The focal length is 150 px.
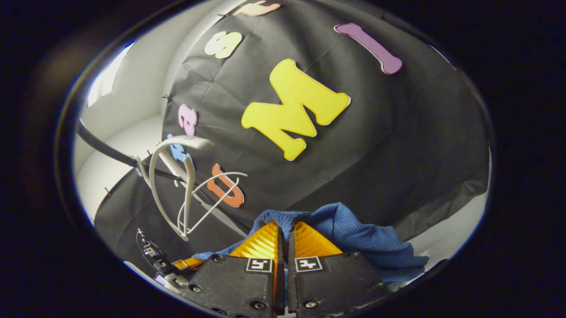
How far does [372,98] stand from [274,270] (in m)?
0.50

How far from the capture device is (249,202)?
75.6 centimetres

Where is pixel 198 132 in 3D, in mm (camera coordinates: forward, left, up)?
(710, 504, 201)

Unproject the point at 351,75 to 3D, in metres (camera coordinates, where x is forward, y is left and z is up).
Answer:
(0.335, -0.213, 0.312)

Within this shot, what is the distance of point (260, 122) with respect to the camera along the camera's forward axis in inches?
20.36

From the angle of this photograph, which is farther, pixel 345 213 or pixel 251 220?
pixel 251 220

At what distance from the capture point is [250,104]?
50.6 cm

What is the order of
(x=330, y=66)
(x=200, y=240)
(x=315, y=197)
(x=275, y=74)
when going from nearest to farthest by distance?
1. (x=330, y=66)
2. (x=275, y=74)
3. (x=315, y=197)
4. (x=200, y=240)

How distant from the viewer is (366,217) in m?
0.55

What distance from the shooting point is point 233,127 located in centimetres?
58.7

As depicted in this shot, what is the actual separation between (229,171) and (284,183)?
1.035ft

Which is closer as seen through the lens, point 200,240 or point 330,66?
point 330,66

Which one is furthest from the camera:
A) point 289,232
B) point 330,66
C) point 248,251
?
point 330,66

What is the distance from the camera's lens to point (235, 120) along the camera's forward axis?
22.41 inches

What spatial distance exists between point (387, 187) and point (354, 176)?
162 mm

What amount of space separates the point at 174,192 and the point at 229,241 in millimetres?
567

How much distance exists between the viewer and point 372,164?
1.461 feet

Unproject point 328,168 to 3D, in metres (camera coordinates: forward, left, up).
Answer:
(0.506, -0.161, -0.023)

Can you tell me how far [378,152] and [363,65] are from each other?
1.122 feet

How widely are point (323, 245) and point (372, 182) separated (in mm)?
497

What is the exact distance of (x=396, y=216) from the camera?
50.3 cm

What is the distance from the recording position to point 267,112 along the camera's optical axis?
0.49m

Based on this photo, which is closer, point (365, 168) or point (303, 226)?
point (303, 226)
